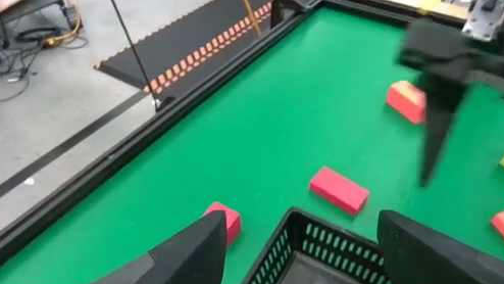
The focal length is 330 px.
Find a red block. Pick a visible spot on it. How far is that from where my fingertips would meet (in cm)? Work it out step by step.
Where the fingertips would meet: pixel (302, 227), depth ≈ 11.0 cm
Red block: pixel (332, 186), depth ≈ 37.8 cm
Forward = object depth - fingertip depth = 37.8 - 11.0 = 26.8 cm
Right of the fingertips ≈ 5.9 cm
Down from the fingertips ≈ 0.0 cm
Distance = √(forward² + right² + down²) = √(26.8² + 5.9² + 0.0²) = 27.4 cm
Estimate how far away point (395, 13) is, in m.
0.68
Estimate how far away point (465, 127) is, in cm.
47.0
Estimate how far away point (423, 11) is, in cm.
68.1
